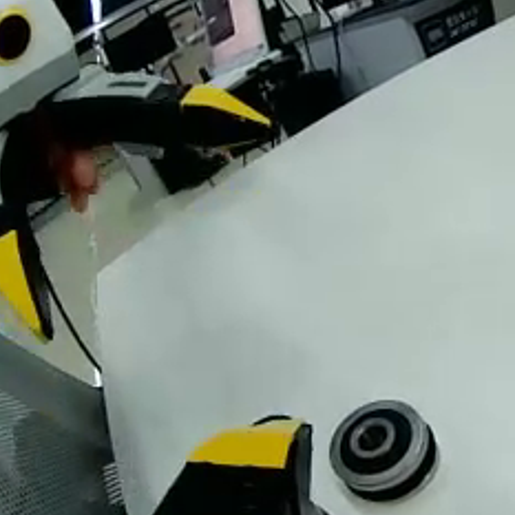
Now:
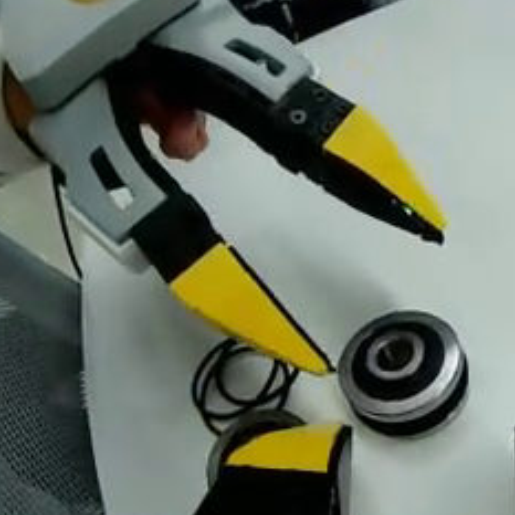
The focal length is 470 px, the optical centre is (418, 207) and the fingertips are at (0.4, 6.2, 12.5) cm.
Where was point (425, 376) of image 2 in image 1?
[397, 452]
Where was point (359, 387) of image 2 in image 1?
[345, 464]
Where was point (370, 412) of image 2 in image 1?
[354, 483]
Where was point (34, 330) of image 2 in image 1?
[55, 431]
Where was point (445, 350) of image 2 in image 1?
[412, 430]
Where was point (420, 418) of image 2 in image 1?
[397, 486]
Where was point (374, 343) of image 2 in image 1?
[355, 430]
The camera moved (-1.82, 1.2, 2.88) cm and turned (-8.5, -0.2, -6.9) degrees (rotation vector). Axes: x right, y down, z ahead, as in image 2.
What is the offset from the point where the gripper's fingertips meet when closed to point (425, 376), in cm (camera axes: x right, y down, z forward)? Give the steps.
Same point in image 1: (397, 452)
Lens distortion: too large to triangulate
Depth: about 13.7 cm
Right of the camera: about 0.2 cm
Down from the camera: about 5.2 cm
From the fingertips = (right, down, depth) - fingertips = (0.2, 5.2, 13.7) - (0.4, 6.2, 12.5) = (-0.2, -1.0, 1.2) cm
Between the fingers? maybe
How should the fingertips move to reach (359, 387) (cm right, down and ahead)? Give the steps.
Same point in image 1: (345, 464)
Lens distortion: too large to triangulate
Depth: about 14.0 cm
Right of the camera: about -1.9 cm
Down from the camera: about 5.7 cm
From the fingertips = (right, down, depth) - fingertips = (-1.9, 5.7, 14.0) - (0.4, 6.2, 12.5) = (-2.3, -0.5, 1.5) cm
Between the fingers? maybe
